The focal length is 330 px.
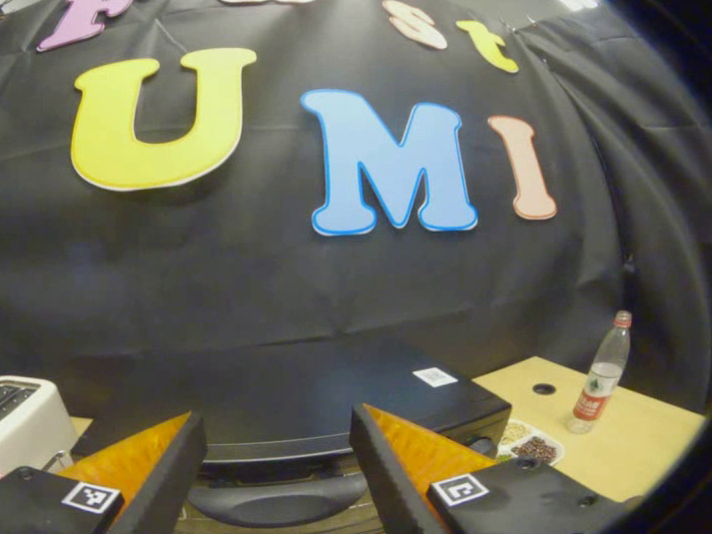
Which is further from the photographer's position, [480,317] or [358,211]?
[480,317]

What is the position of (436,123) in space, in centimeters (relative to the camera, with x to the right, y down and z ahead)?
(19.8, -35.0, 62.7)

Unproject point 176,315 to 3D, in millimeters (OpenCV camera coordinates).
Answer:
(-272, 87, 429)

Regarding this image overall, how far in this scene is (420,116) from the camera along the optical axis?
61.1 cm

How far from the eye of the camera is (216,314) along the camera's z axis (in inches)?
17.91

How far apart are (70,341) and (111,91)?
0.517 m

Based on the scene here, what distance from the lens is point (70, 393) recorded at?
34.4 cm

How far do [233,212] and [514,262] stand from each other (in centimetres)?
62.4

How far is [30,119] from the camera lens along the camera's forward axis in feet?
0.951

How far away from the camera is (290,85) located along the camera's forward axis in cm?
49.9

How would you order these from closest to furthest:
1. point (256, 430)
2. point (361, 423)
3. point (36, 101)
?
point (361, 423)
point (256, 430)
point (36, 101)

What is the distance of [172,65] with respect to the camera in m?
0.411

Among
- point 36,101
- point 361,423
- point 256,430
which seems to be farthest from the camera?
point 36,101

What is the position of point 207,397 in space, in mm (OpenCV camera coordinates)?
(-127, 136, 243)

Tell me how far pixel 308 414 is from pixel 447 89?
0.796 m

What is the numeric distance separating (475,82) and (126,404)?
1.020 m

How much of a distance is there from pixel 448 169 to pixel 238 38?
0.529 m

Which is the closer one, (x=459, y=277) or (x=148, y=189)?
(x=148, y=189)

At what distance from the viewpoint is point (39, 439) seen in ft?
0.536

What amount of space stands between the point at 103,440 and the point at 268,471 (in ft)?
0.404

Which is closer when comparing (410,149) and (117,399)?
(117,399)

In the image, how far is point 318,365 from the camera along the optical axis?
0.339 m

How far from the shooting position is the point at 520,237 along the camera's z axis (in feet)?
2.331
